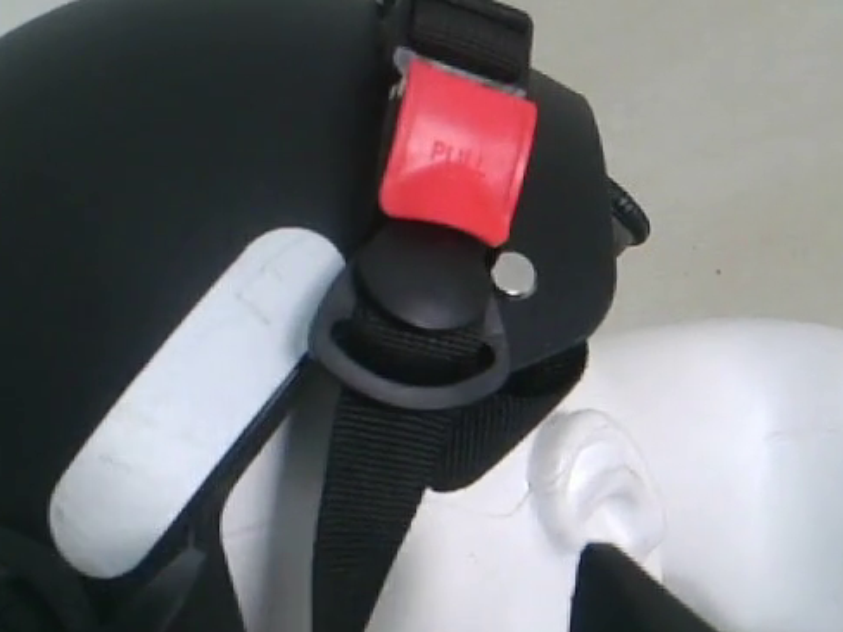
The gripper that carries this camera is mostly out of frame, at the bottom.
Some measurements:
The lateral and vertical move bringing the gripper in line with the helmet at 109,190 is 5 cm left and 5 cm up.
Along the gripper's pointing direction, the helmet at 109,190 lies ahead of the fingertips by 5 cm.
